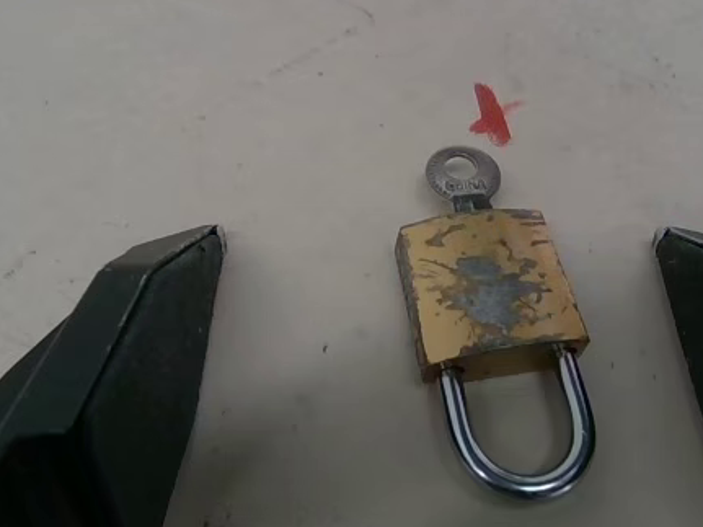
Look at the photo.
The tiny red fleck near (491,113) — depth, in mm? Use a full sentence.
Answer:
The tiny red fleck near (491,113) appears at a camera distance of 121 mm.
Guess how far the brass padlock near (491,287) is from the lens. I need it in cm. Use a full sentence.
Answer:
The brass padlock near (491,287) sits 9.2 cm from the camera.
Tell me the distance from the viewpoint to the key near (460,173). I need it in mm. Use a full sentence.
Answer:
From the viewpoint of this photo, the key near (460,173) is 112 mm away.
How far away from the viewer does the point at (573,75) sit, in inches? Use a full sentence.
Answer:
From the lens, the point at (573,75) is about 4.9 in away.
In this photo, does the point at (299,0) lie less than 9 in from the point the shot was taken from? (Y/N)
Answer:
Y
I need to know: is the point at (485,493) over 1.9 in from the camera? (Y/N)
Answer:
Y
